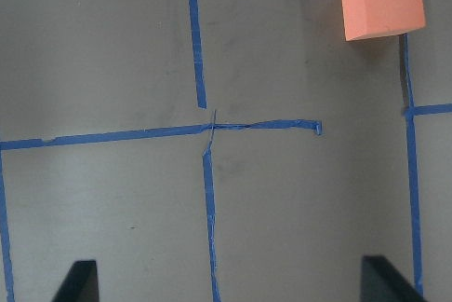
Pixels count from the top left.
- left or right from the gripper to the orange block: right
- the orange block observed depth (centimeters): 43.4
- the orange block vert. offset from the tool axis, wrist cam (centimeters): 13.7 up
